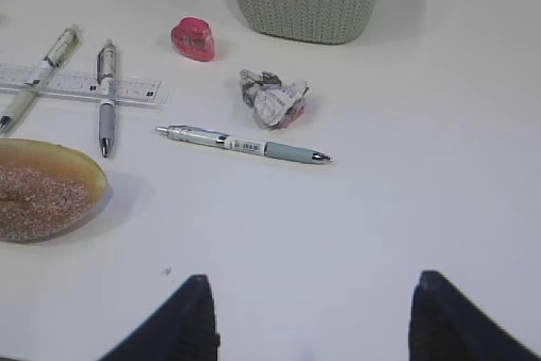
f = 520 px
Suppose the blue-grey pen seen at <179, 133> got nudged directly away from the bread seen at <34, 187>. Would it move to the left or right in the image? -> Right
If the bread seen at <34, 187> were nudged slightly to the left from the camera's view, would the bread seen at <34, 187> and the blue-grey pen seen at <179, 133> end up further apart or closer together? -> Further apart
